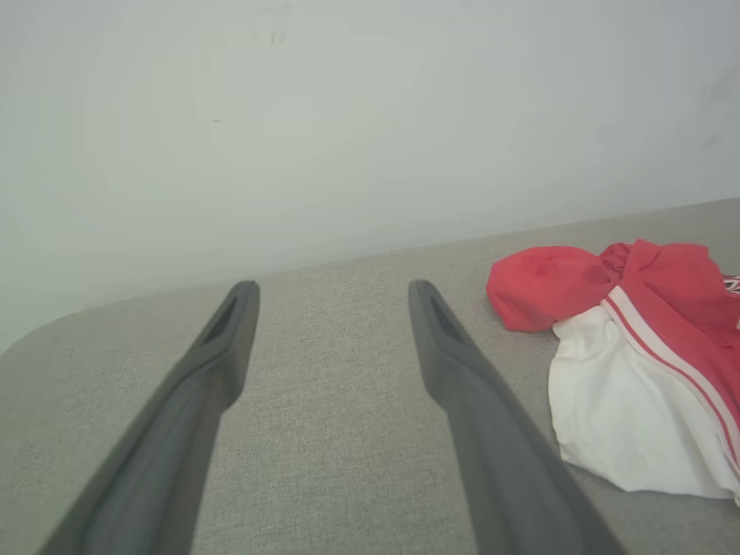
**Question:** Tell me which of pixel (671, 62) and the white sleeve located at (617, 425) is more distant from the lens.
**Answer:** pixel (671, 62)

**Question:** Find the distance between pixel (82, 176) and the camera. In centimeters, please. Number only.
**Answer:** 51.5

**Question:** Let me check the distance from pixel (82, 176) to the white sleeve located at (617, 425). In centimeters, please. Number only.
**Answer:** 68.3

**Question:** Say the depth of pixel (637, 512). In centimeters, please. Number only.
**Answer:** 20.6

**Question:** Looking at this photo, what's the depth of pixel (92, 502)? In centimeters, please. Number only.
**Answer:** 5.0

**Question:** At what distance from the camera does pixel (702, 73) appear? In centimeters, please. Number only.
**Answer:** 62.1

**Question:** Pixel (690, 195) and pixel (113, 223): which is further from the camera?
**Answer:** pixel (690, 195)

